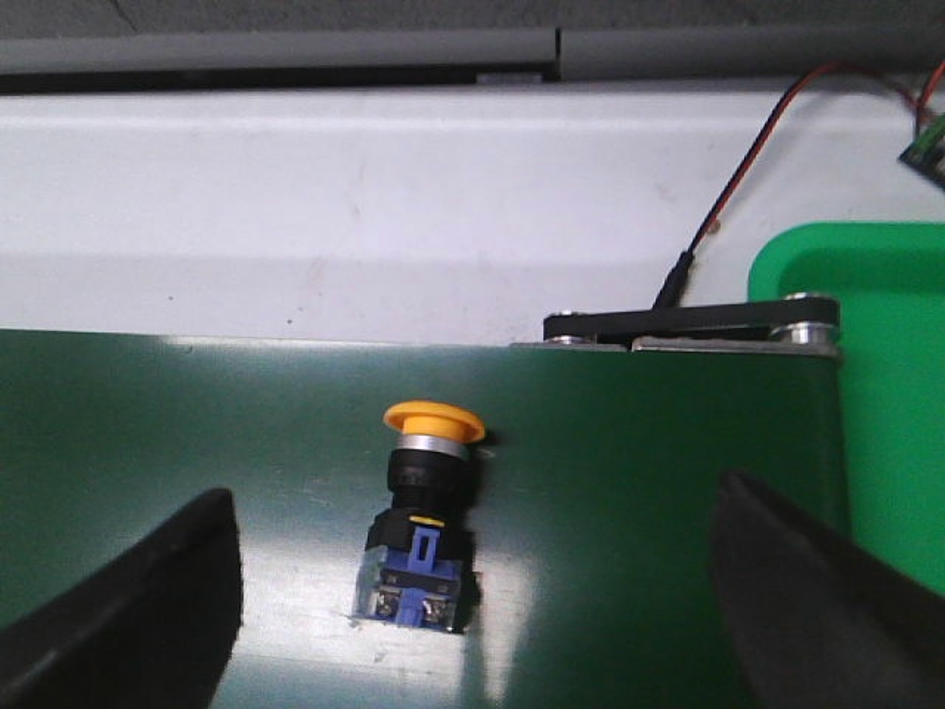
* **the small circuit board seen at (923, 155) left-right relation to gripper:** right
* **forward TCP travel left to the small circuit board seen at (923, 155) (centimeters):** 28.2
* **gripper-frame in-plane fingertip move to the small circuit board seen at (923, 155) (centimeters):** right 22.5 / up 2.7
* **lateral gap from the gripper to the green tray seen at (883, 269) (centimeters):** right 18.8
